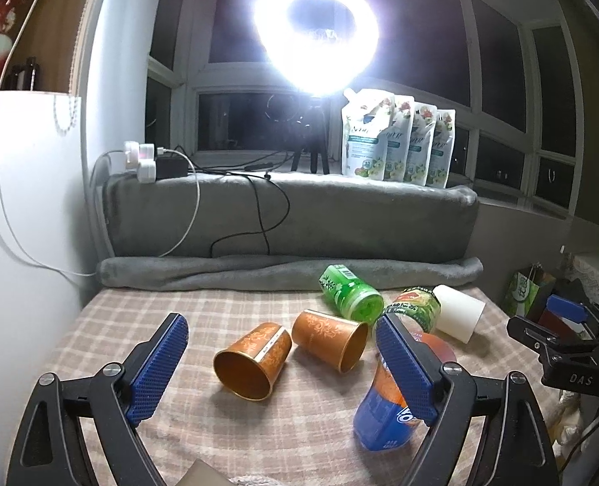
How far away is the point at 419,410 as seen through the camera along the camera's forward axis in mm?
65

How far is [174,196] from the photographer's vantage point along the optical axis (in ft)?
1.413

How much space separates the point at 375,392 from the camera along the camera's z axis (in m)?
0.187

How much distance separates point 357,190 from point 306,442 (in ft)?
1.358

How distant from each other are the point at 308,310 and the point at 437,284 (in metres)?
0.323

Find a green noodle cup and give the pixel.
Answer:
(415, 308)

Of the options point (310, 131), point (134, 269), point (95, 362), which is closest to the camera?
point (95, 362)

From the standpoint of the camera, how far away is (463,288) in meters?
0.501

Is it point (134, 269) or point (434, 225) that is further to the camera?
point (434, 225)

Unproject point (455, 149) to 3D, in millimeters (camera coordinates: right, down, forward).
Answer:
(935, -554, 1263)

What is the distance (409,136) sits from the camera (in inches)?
21.87

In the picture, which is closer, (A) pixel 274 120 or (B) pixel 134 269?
(B) pixel 134 269

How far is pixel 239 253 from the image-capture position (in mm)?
488

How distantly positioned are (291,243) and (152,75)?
0.797 metres

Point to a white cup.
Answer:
(458, 311)

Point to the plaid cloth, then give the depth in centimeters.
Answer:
(211, 440), 19.5 centimeters

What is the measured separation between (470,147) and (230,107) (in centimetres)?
137.3

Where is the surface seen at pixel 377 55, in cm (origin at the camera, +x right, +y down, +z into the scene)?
(41.8, -95.7, 102.6)

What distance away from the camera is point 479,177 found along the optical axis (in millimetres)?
1319

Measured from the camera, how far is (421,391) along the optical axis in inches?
2.63
